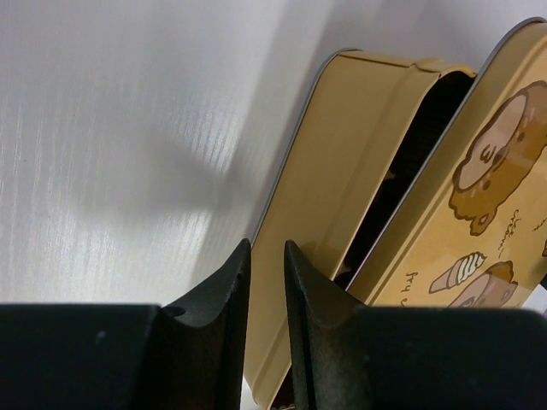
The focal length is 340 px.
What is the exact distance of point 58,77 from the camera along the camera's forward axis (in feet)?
0.355

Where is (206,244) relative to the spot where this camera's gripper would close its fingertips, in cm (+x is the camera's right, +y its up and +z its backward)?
(-3.0, -0.1, -1.8)

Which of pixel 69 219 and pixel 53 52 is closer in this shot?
pixel 53 52

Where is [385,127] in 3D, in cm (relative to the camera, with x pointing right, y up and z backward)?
(3.9, 2.8, -11.8)

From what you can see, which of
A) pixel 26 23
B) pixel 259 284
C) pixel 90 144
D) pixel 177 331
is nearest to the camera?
pixel 177 331

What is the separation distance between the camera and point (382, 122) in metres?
0.120

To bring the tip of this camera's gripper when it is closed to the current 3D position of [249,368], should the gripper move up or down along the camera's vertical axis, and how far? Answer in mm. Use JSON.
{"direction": "down", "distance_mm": 63}

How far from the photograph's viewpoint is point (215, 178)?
0.153 metres

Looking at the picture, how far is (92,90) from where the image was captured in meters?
0.114

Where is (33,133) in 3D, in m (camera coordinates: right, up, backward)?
(-0.081, 0.025, -0.112)

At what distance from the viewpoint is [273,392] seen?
0.151m

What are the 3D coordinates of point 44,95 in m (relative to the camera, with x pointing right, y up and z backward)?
(-0.075, 0.037, -0.108)

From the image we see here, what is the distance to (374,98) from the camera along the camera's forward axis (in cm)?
12.4

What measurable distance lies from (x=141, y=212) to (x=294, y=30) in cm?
10.1

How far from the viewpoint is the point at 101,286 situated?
149mm

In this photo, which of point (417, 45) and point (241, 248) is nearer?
point (241, 248)

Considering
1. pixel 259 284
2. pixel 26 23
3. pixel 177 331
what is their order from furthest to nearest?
pixel 259 284, pixel 26 23, pixel 177 331

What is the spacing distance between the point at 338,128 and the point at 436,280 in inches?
3.22

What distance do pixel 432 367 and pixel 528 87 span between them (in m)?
0.114

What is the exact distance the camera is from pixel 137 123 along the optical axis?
126 millimetres

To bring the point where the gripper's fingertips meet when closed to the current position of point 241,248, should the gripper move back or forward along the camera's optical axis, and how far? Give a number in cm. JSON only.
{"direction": "back", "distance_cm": 2.0}

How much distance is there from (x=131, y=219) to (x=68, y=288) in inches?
1.57

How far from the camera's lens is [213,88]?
0.442 feet

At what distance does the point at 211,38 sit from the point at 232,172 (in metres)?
0.056

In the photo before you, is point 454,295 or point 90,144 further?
point 454,295

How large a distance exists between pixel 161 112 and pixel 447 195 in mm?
110

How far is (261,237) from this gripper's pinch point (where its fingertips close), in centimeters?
2.4
